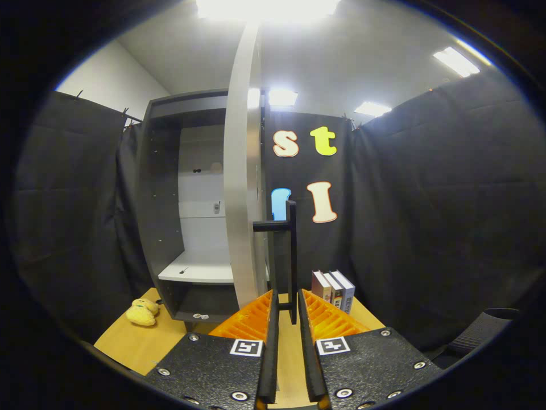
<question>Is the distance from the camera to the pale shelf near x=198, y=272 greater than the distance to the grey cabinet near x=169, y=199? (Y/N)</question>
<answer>N</answer>
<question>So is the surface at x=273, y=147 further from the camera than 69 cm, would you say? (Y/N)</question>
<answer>Y</answer>
